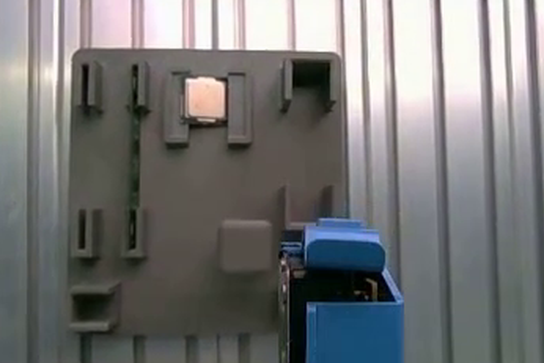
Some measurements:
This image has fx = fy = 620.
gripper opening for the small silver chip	0.030 m
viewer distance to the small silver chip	0.466 m
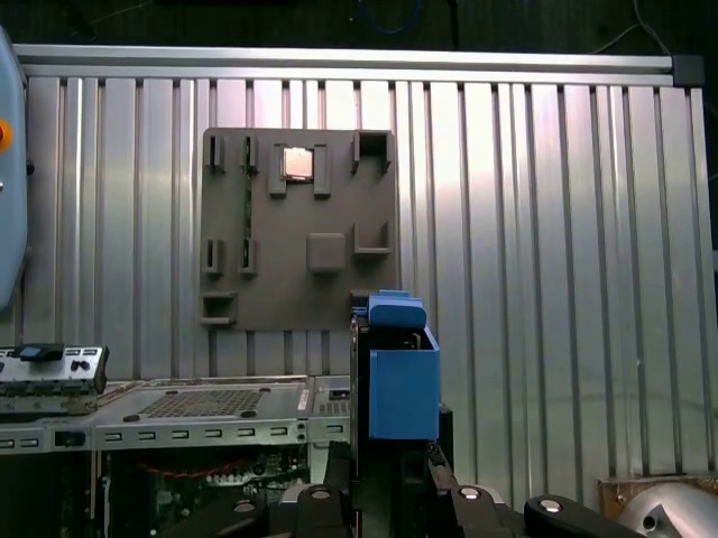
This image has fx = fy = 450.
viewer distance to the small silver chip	0.468 m
